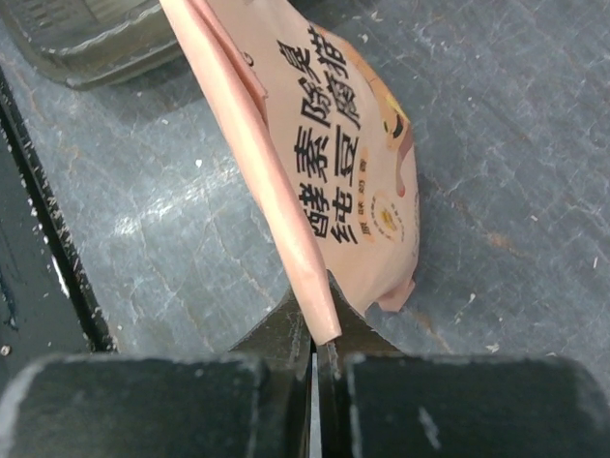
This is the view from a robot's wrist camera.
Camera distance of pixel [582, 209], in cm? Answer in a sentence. From where the picture was taken, pixel [582, 209] is about 36.6 cm away.
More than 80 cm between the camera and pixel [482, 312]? No.
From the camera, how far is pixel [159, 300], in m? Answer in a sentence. Pixel [159, 300] sits 0.409 m from the camera.
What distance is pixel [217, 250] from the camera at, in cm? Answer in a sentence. Relative to the camera, pixel [217, 250] sits at a depth of 40.6 cm.
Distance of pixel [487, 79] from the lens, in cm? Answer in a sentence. The distance between the lens and pixel [487, 79] is 38.8 cm.
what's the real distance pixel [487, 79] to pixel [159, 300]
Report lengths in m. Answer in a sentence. As the crow flies, pixel [487, 79] to pixel [159, 300] is 0.379 m.
